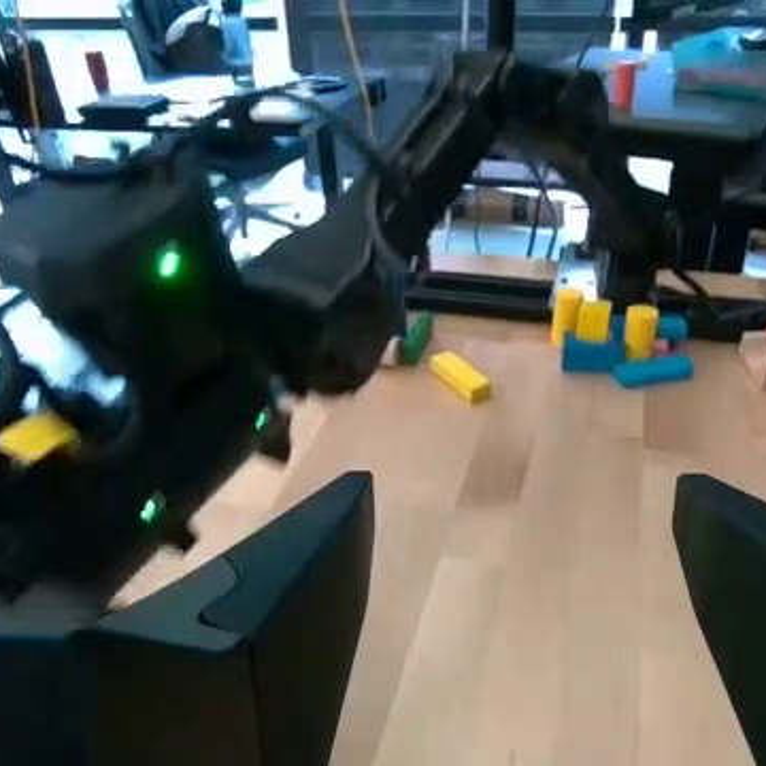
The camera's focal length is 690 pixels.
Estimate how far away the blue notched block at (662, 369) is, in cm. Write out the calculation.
Physical size ≈ 7.6 cm
Opposite edges: (616, 377), (691, 365)
Size in pixels = √((691 − 616)² + (377 − 365)²) = 76 px
Distance = focal length × physical size / size in pixels = 690 × 7.6 / 76 = 69.0 cm
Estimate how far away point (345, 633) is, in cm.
8.9
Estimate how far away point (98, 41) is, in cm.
331.9
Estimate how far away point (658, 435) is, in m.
0.598
